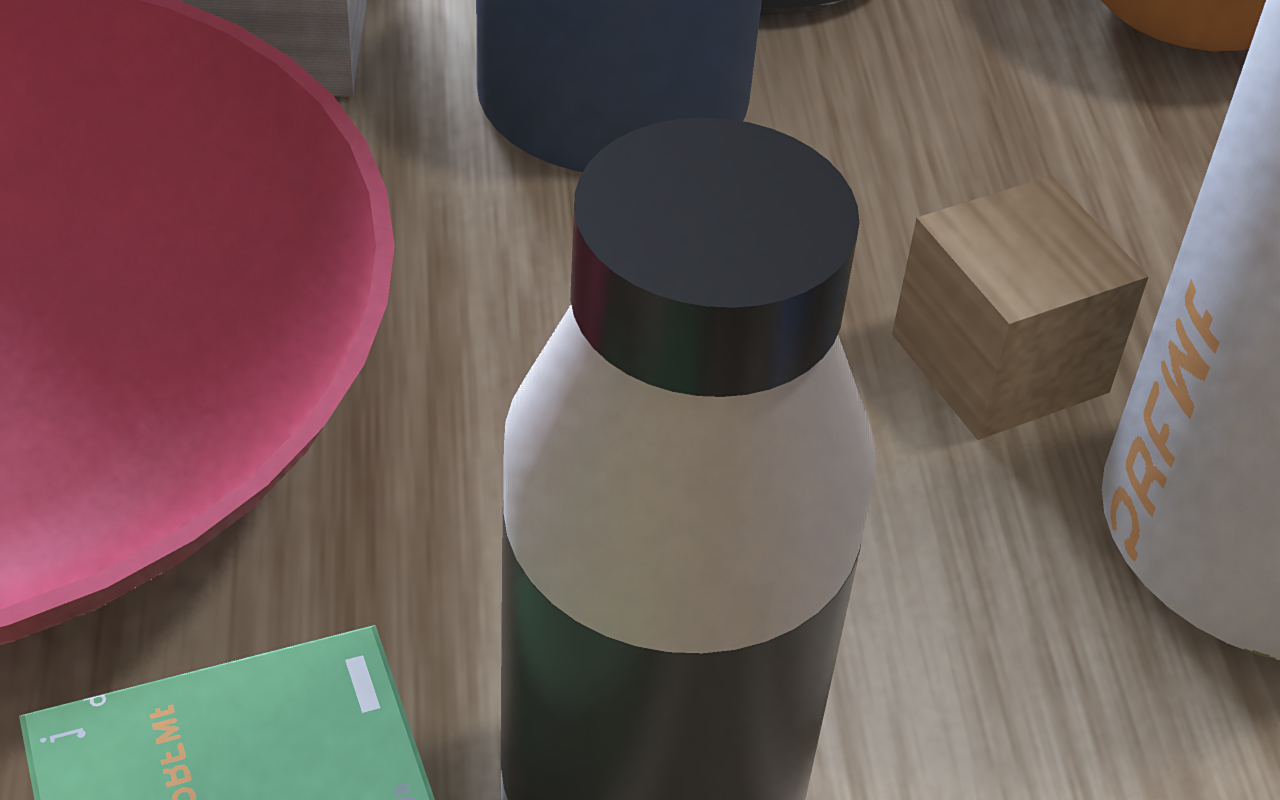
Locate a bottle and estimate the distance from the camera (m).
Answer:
[685,478], 0.210 m

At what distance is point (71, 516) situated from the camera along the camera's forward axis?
32.0cm

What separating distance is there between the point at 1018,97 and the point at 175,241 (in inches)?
7.06

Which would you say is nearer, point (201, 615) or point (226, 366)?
point (201, 615)

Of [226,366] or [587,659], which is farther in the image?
[226,366]

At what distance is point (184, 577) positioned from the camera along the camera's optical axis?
0.317 m

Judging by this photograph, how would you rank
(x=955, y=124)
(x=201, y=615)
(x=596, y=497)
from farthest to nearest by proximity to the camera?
1. (x=955, y=124)
2. (x=201, y=615)
3. (x=596, y=497)

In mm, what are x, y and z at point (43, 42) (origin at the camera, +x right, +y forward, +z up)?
(-112, 368, 67)

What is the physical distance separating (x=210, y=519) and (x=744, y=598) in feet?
0.310

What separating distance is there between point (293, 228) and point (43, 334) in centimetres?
4.8

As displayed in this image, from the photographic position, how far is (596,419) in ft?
0.696

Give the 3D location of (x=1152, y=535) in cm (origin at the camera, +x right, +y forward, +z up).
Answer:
(8.2, 31.4, -2.2)

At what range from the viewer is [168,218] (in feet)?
1.186

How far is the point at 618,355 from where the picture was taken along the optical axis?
205 mm

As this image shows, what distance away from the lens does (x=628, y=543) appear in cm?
21.5

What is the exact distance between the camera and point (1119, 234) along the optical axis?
38.9 cm

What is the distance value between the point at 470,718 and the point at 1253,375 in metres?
0.127

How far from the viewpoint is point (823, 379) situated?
0.214 meters
